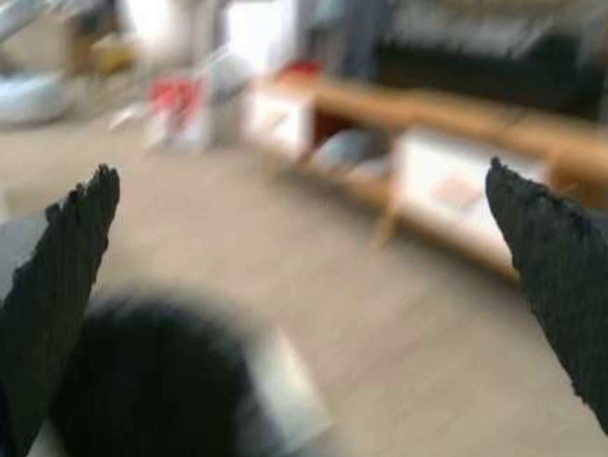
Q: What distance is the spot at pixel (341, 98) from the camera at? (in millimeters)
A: 1665 millimeters.
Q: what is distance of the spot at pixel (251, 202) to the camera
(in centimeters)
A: 191.7 centimeters.
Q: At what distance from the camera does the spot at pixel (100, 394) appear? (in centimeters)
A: 29.4 centimeters.
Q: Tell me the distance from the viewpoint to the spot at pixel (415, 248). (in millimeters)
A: 1635 millimeters.
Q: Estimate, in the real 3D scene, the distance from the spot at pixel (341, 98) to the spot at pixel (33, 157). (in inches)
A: 65.3 inches.
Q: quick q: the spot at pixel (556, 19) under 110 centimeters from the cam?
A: No.
